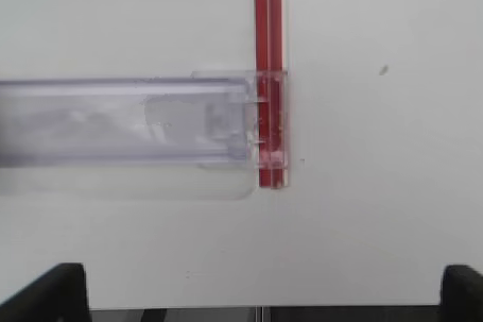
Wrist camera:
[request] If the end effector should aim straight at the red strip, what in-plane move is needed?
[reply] It needs 0.2 inches to the right and 0.8 inches up.
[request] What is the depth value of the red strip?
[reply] I'd say 8.0 inches.
